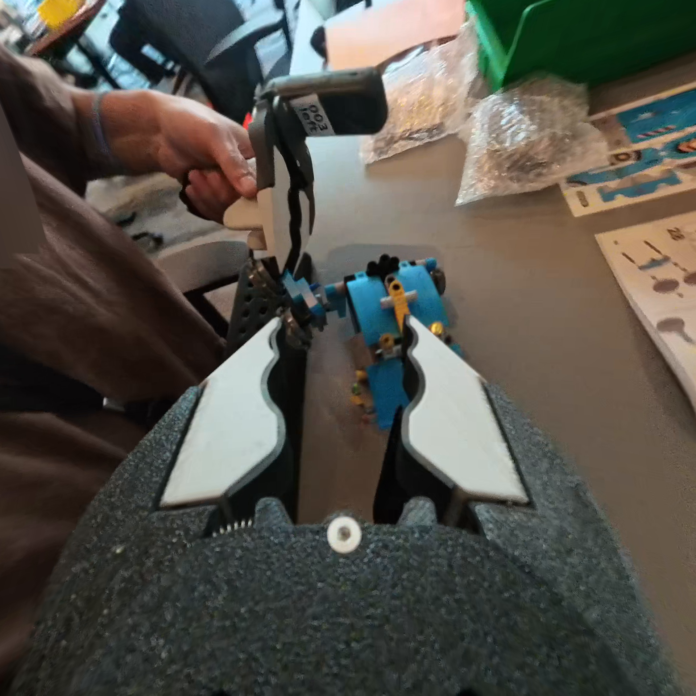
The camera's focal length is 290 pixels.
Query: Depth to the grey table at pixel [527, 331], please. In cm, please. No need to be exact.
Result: 26 cm
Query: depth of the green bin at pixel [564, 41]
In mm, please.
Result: 285 mm
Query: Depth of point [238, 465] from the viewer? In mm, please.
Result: 67 mm
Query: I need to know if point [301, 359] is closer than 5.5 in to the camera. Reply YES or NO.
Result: NO
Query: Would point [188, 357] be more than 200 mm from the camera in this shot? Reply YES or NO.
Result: YES
